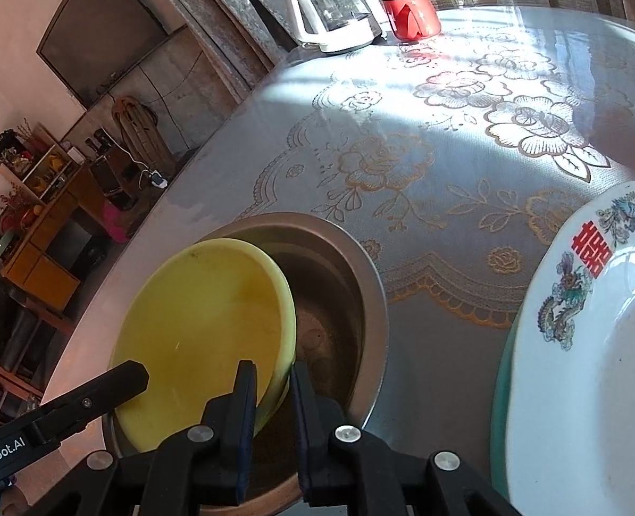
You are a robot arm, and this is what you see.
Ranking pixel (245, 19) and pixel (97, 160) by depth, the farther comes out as pixel (97, 160).
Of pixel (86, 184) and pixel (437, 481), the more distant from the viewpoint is pixel (86, 184).
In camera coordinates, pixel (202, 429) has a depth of 0.07 meters.
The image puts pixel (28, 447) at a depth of 0.07 meters.
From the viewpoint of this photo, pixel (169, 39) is 1.11 meters away.
